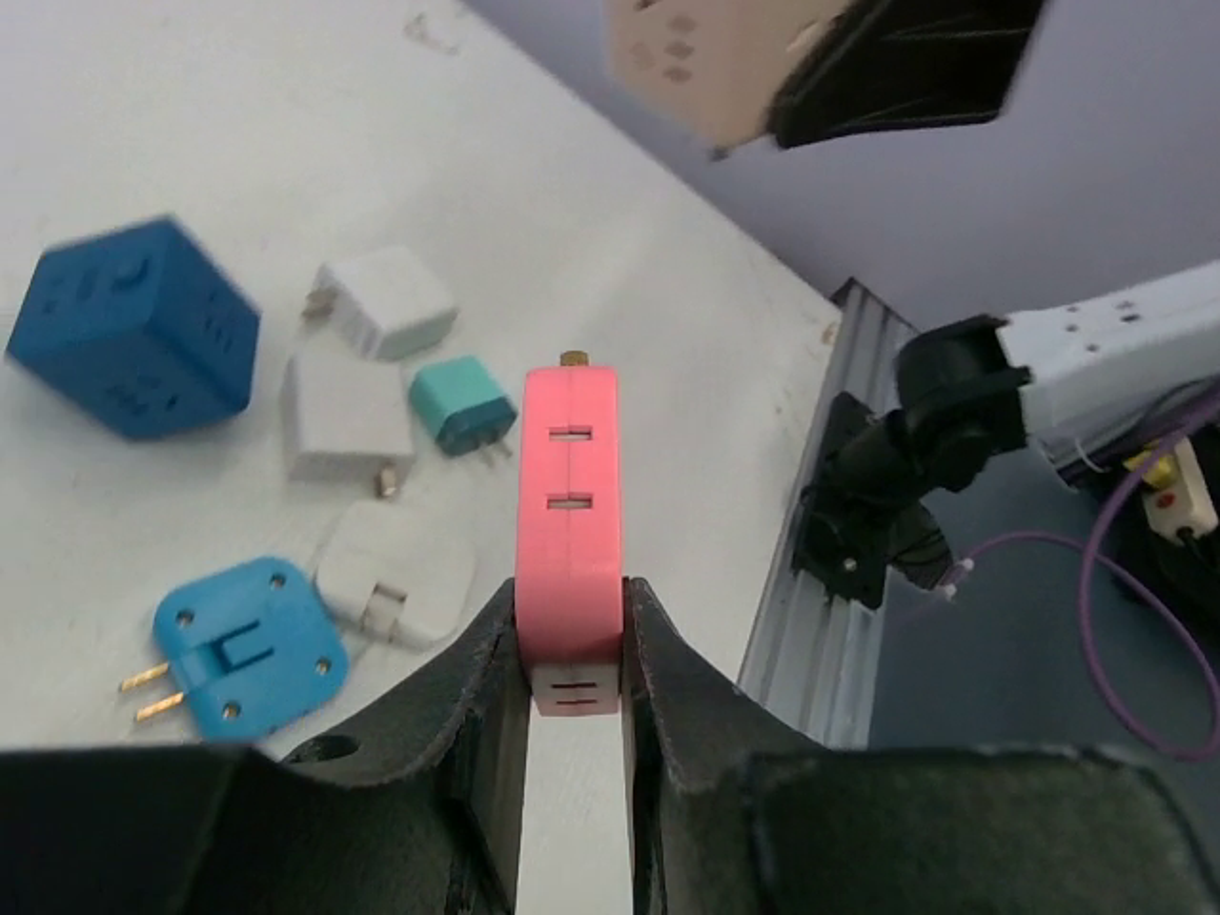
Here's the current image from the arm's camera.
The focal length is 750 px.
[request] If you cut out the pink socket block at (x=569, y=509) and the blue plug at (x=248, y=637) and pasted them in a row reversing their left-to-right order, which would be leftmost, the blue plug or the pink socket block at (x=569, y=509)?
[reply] the pink socket block
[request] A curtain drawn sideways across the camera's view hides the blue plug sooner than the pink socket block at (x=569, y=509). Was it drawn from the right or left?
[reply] left
